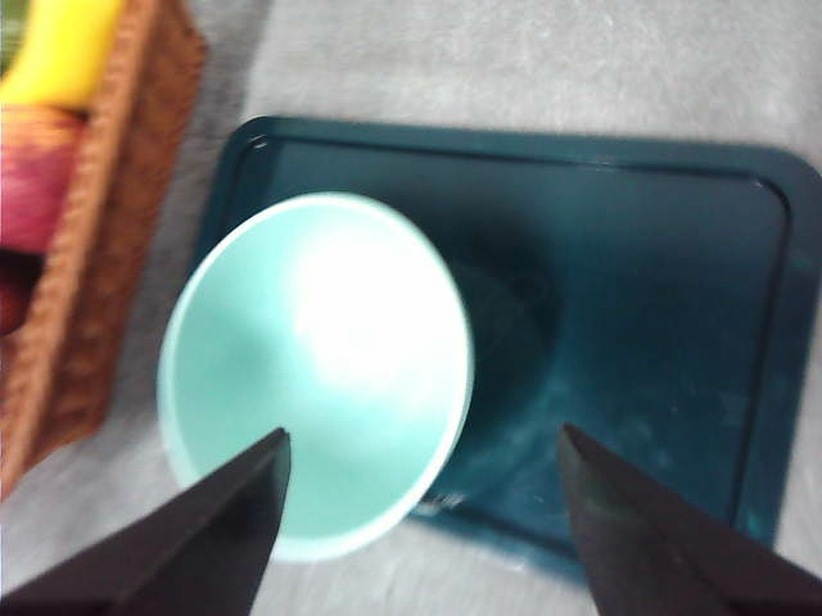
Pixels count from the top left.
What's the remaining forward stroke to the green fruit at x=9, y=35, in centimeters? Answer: About 23 centimeters.
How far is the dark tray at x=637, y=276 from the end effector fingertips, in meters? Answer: About 0.13 meters.
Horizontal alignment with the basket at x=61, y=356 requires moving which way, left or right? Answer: Left.
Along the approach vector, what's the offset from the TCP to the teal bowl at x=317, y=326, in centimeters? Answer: About 13 centimeters.
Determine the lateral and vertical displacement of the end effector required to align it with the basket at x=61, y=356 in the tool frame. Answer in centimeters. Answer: 16 centimeters to the left / 4 centimeters down.
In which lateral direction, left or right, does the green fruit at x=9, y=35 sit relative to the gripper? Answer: Left.
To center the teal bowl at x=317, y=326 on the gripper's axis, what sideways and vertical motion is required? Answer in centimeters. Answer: 5 centimeters to the left / 3 centimeters down.
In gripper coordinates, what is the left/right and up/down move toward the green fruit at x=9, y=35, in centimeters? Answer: 22 centimeters to the left / 10 centimeters up.
